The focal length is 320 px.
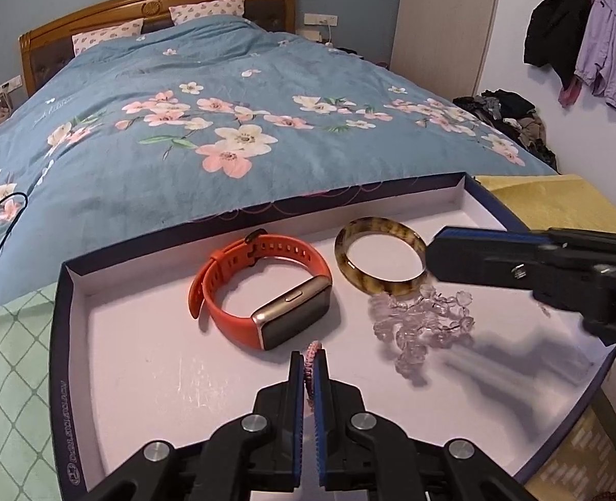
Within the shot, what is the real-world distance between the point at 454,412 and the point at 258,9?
2.156 meters

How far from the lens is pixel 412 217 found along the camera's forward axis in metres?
0.230

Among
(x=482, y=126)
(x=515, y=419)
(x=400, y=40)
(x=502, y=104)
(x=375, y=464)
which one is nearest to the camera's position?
(x=375, y=464)

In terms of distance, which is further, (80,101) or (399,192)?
(80,101)

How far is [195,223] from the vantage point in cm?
16.7

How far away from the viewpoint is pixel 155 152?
371 mm

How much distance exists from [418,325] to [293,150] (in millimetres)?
345

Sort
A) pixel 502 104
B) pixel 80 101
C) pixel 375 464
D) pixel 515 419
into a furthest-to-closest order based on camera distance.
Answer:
pixel 502 104 → pixel 80 101 → pixel 515 419 → pixel 375 464

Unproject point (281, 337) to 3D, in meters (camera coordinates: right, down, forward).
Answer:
(-0.012, 0.041, 0.145)

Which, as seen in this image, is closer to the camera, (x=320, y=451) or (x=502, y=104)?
(x=320, y=451)

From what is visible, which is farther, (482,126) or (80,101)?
(482,126)

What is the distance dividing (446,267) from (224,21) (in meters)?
1.842

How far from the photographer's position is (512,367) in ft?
0.477

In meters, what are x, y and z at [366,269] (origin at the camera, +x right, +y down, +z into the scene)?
(0.035, 0.011, 0.188)

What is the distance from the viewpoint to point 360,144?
0.489 m

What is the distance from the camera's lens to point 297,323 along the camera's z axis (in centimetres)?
14.6

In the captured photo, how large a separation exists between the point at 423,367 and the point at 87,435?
0.166 meters

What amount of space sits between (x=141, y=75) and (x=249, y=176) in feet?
2.343

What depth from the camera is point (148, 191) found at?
0.333 metres

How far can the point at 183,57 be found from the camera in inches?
42.99

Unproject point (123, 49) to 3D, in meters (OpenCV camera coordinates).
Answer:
(-0.938, -1.072, 1.179)

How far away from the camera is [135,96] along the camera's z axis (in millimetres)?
558

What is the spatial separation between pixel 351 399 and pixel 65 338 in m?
0.135
